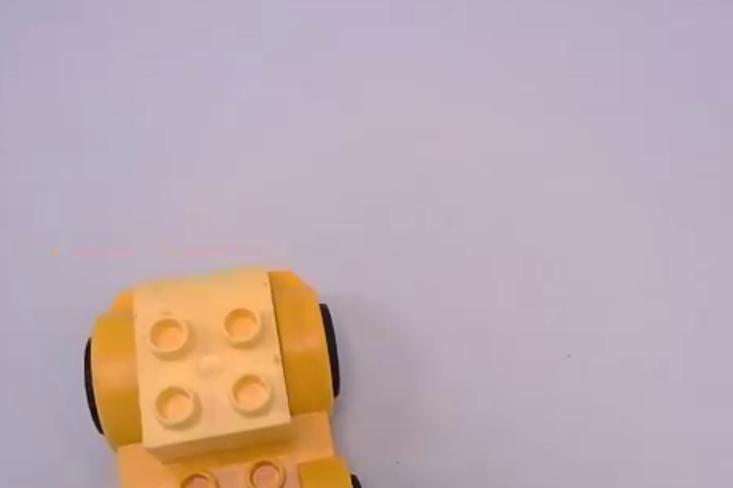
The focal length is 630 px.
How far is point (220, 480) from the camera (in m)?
0.15
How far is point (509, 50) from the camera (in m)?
0.25
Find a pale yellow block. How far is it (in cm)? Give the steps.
Location: (209, 347)
Edge pixels: (193, 279), (219, 447)
Size in the image = √((219 - 193)² + (447 - 279)²) = 170 px
True size ≈ 3.9 cm
Depth = focal length × true size / size in the image = 630 × 3.9 / 170 = 14.5 cm
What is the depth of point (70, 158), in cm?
19.7
